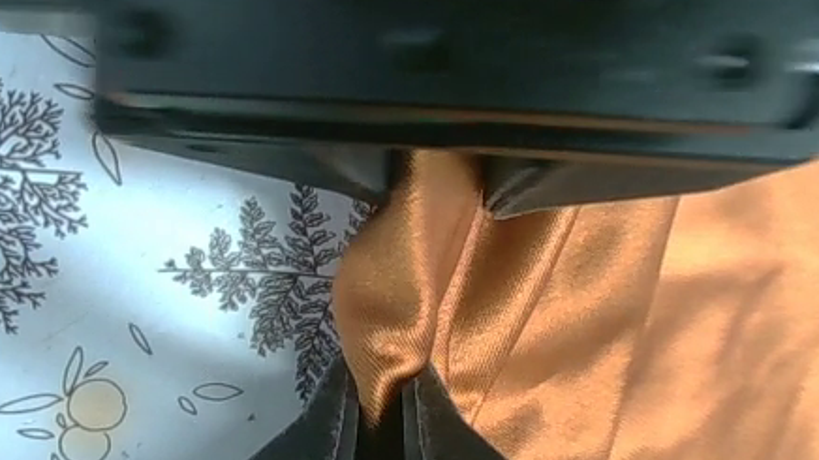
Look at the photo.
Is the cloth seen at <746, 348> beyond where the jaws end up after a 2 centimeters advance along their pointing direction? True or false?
True
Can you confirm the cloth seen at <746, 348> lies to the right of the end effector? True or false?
True
